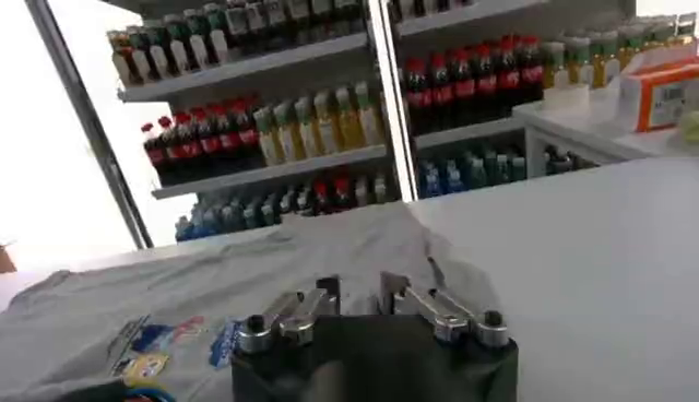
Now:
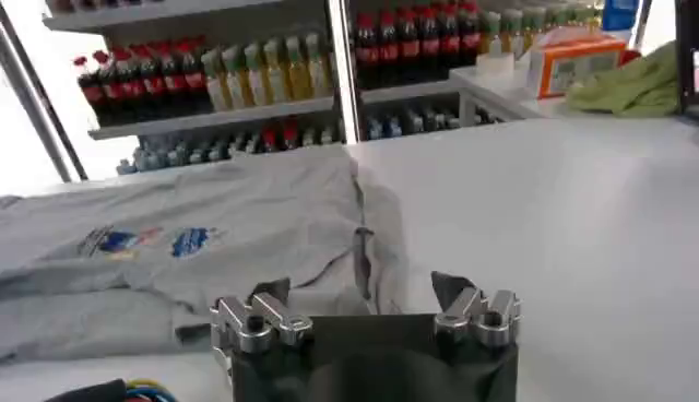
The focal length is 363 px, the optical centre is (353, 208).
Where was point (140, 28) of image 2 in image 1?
[199, 93]
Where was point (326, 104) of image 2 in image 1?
[377, 151]
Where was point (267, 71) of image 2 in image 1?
[317, 123]
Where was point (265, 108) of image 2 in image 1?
[317, 159]
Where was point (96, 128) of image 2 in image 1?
[158, 188]
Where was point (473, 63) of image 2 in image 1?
[539, 98]
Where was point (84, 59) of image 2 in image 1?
[150, 125]
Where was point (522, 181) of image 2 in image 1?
[661, 250]
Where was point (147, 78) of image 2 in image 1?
[205, 138]
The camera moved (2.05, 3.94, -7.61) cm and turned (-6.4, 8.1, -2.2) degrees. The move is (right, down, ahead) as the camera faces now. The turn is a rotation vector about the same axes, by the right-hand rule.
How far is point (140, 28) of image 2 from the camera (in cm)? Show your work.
In image 1: (199, 93)
Lens distortion: small
Without the rotation = (199, 93) rotated by (6.4, -8.1, 2.2) degrees = (131, 28)
Disparity in x = 131 - 140 = -9 px, too small to triangulate
Depth: about 143.7 cm
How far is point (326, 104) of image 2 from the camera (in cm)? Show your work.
In image 1: (377, 151)
Lens distortion: small
Without the rotation = (377, 151) rotated by (6.4, -8.1, 2.2) degrees = (329, 108)
Disparity in y = 108 - 104 = 4 px, too small to triangulate
Depth: about 127.9 cm
